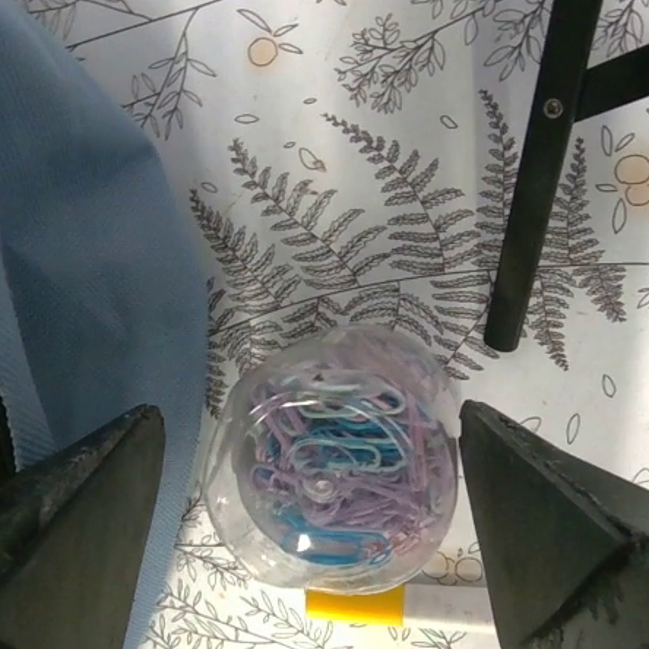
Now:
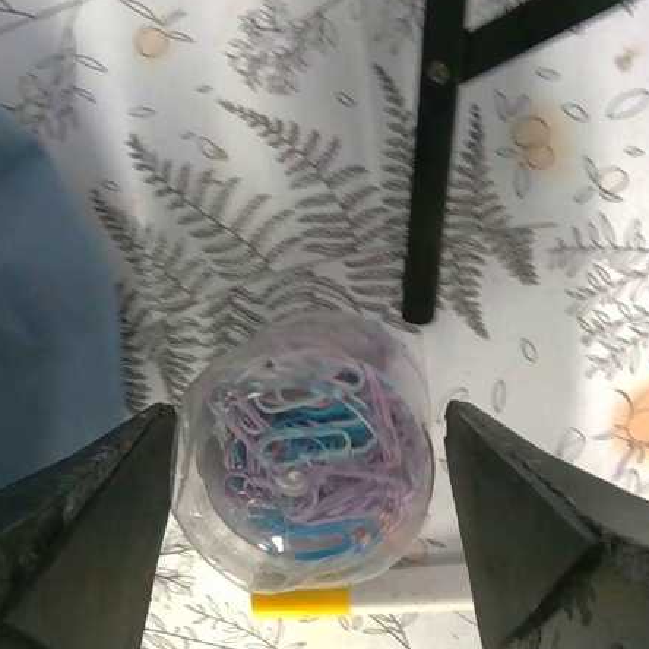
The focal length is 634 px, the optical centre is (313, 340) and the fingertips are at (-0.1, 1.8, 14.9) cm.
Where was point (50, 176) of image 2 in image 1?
[158, 175]
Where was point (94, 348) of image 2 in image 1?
[181, 344]
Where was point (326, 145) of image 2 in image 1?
[425, 165]
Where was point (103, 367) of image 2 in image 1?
[188, 363]
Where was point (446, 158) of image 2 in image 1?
[550, 189]
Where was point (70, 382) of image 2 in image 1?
[158, 374]
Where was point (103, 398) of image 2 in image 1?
[186, 391]
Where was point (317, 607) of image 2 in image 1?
[369, 614]
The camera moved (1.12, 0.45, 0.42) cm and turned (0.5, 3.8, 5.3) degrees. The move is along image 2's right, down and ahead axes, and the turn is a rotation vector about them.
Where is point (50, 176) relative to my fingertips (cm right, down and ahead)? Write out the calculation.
In image 1: (158, 175)
Lens distortion: small
With the camera's turn undone = (158, 175) rotated by (-0.5, -3.8, -5.3) degrees = (98, 195)
Disparity in x = 98 - 50 = 48 px
Pixels from centre = 98 - 313 = -215 px
Depth = (focal length × move right - pixels from centre × move ahead) / disparity = (634 × 1.12 - (-215) × 0.42) / 48 = (710.08 - (-90.3)) / 48 = 800.38 / 48 = 16.7 cm
Right of the camera = (x - centre x) × depth / focal length = (50 - 313) × 16.7 / 634 = -6.9 cm
Down from the camera = (y - centre y) × depth / focal length = (176 - 340) × 16.7 / 634 = -4.3 cm
From the fingertips = (right, down, depth) - fingertips = (-6.9, -4.3, 16.7) - (-0.1, 1.8, 14.9) = (-6.8, -6.1, 1.8) cm
Between the fingers? no
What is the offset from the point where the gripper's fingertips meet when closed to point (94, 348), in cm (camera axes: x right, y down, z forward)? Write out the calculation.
In image 1: (181, 344)
Lens distortion: small
With the camera's turn undone = (181, 344) rotated by (-0.5, -3.8, -5.3) degrees = (138, 364)
Disparity in x = 138 - 94 = 44 px
Pixels from centre = 138 - 313 = -175 px
Depth = (focal length × move right - pixels from centre × move ahead) / disparity = (634 × 1.12 - (-175) × 0.42) / 44 = (710.08 - (-73.5)) / 44 = 783.58 / 44 = 17.8 cm
Right of the camera = (x - centre x) × depth / focal length = (94 - 313) × 17.8 / 634 = -6.1 cm
Down from the camera = (y - centre y) × depth / focal length = (348 - 340) × 17.8 / 634 = 0.2 cm
From the fingertips = (right, down, depth) - fingertips = (-6.1, 0.2, 17.8) - (-0.1, 1.8, 14.9) = (-6.0, -1.6, 2.9) cm
Between the fingers? no
